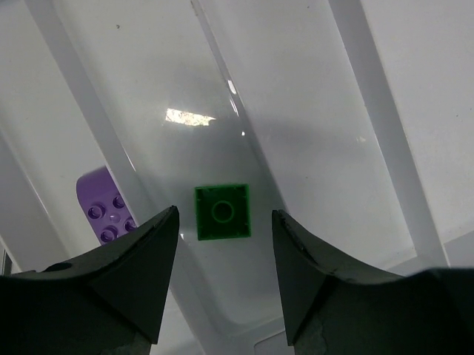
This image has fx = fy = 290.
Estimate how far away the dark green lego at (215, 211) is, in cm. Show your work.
Actual size ≈ 3.2 cm
Edges: (196, 213), (249, 210)
Size in the image = sqrt((249 - 196)^2 + (213 - 210)^2) = 53 px
Distance from the camera = focal length * actual size / size in the image = 290 * 3.2 / 53 = 17.5 cm
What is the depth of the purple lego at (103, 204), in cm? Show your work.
Actual size ≈ 2.3 cm
Edges: (85, 214), (121, 196)
Size in the image = sqrt((121 - 85)^2 + (214 - 196)^2) = 40 px
Distance from the camera = focal length * actual size / size in the image = 290 * 2.3 / 40 = 16.7 cm
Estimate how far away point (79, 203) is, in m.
0.175
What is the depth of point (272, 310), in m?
0.210
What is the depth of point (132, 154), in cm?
18.7
